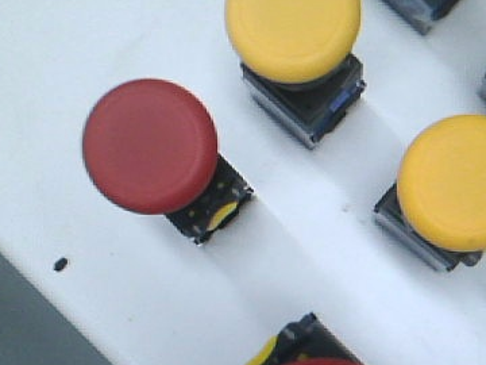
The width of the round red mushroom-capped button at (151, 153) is 3.8 centimetres.
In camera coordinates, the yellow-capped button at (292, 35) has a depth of 18.6 centimetres.
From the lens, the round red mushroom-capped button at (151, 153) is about 18.7 centimetres away.
